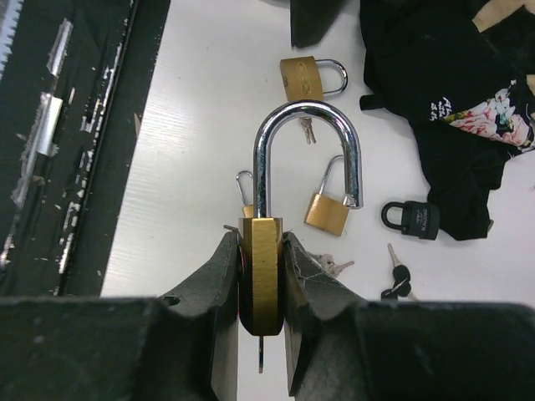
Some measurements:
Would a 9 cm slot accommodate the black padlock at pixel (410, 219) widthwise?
Yes.

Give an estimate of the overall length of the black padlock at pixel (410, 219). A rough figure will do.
Approx. 9 cm.

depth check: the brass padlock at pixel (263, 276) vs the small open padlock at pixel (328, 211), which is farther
The small open padlock.

